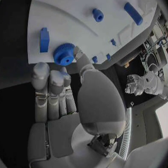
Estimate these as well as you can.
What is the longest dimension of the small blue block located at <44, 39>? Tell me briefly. The length of the small blue block located at <44, 39> is about 1.3 inches.
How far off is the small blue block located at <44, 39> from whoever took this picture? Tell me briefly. From the lens, the small blue block located at <44, 39> is about 2.3 inches away.
